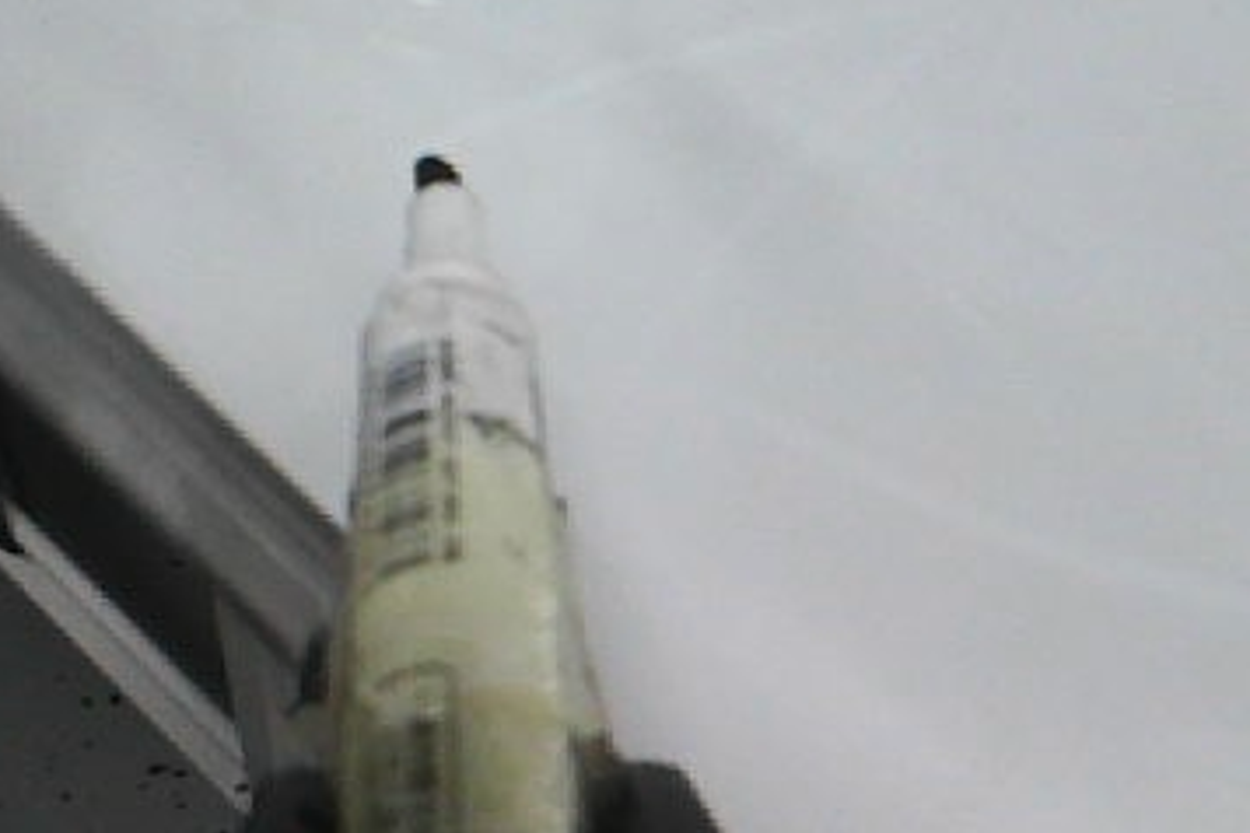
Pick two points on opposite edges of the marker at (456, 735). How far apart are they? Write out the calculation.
Real span ≈ 1.7 cm
Edges: (337, 735), (603, 735)
Span in the image = 603 − 337 = 266 px
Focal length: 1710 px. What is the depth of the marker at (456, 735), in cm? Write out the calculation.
Distance = focal length × real span / span in the image = 1710 × 1.7 / 266 = 10.9 cm
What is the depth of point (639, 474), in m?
0.224
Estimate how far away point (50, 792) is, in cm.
110.4
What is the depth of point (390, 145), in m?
0.235
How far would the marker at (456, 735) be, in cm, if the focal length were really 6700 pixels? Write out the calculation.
Distance = focal length × real span / span in the image = 6700 × 1.7 / 266 = 42.8 cm
